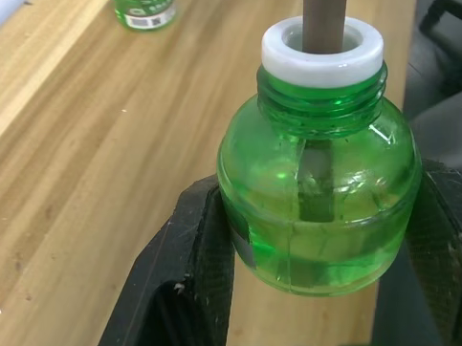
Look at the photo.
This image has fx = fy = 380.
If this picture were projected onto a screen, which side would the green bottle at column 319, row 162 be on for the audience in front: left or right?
right

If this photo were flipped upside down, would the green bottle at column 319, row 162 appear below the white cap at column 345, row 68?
no

